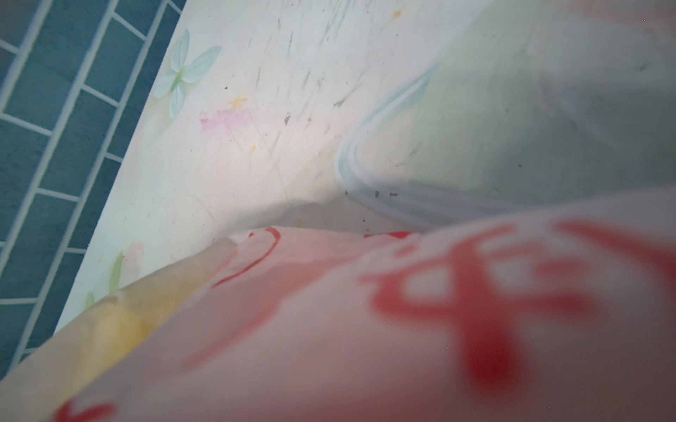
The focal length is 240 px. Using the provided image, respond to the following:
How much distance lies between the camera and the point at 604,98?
9.3cm

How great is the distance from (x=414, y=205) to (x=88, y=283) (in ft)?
1.16

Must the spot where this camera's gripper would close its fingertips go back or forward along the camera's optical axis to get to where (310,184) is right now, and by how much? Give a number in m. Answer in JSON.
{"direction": "forward", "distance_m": 0.055}

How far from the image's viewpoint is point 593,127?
0.09 meters

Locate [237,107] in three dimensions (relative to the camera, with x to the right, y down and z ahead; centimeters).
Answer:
(-9.1, -9.1, 20.4)

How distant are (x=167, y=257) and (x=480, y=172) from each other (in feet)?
0.78

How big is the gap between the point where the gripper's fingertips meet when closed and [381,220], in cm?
6.2

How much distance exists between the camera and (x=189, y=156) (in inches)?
8.72

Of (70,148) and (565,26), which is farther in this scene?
(70,148)

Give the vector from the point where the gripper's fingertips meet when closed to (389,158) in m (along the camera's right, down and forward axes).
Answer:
(0.026, -0.082, 0.034)

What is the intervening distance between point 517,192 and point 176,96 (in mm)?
324

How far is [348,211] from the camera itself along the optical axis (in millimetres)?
133

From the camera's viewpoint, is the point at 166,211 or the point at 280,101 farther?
the point at 166,211

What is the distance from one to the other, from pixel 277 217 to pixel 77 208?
0.31 metres

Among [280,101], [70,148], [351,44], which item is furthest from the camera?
[70,148]

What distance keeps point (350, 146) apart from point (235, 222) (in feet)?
0.33

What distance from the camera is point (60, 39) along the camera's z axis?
251 millimetres

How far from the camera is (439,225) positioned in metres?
0.11

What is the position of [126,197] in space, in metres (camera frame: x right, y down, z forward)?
(-0.242, -0.025, 0.264)

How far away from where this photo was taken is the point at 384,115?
13.6 cm

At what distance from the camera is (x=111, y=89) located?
29.0cm

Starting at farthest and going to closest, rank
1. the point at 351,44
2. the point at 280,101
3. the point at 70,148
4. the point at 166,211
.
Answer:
the point at 70,148
the point at 166,211
the point at 280,101
the point at 351,44

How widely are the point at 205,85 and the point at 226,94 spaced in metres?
0.04

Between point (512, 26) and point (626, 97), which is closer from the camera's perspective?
point (626, 97)

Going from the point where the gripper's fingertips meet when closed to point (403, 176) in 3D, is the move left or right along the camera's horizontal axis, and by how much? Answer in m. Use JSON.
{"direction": "right", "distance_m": 0.032}

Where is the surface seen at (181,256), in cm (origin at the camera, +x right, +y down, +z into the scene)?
(-13.3, 2.7, 19.4)

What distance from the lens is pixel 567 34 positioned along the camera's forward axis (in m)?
0.10
